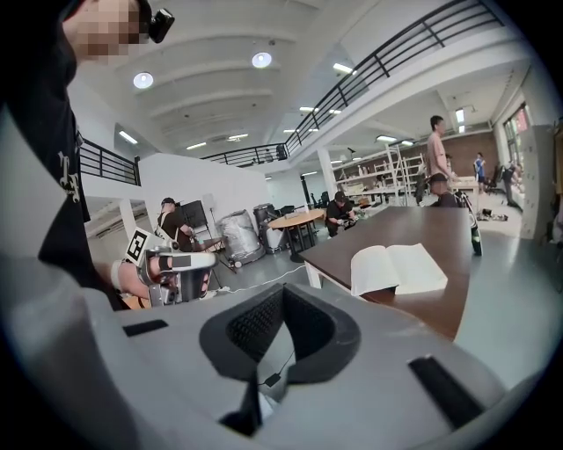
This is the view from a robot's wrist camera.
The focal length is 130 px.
**distance camera the book at 398,267
A. 0.15 meters
B. 0.39 meters
C. 0.10 meters
D. 0.24 meters**
B

**How much distance separates the camera from pixel 239,228?
A. 2.54 meters
B. 1.40 meters
C. 0.77 meters**
A

**I want to know how far pixel 289,275 is from the camera.
A. 3.59 meters
B. 1.92 meters**
B

